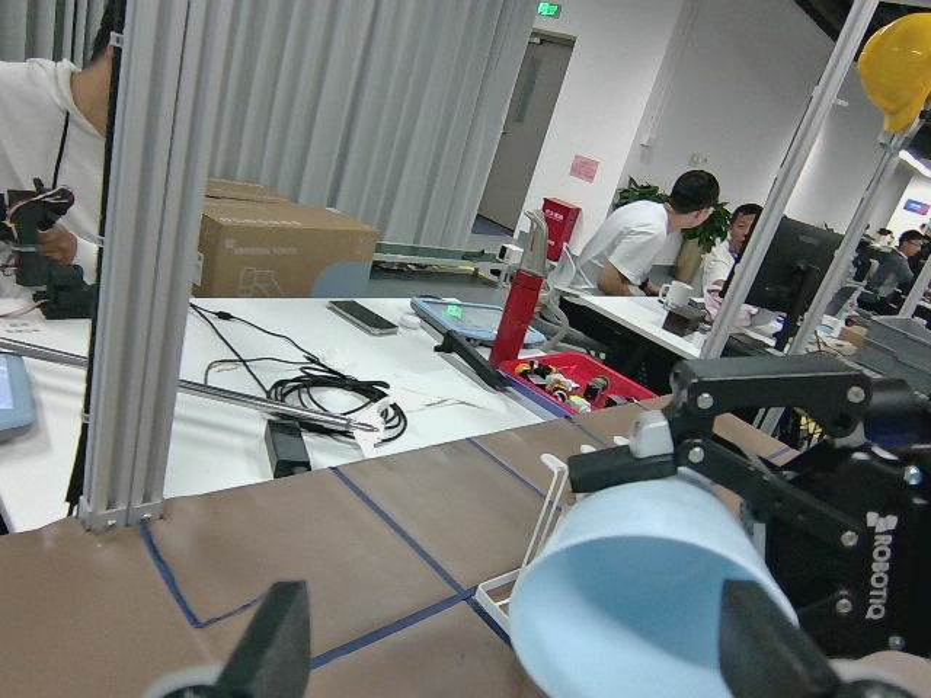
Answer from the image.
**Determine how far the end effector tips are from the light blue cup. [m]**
Approximately 0.081 m

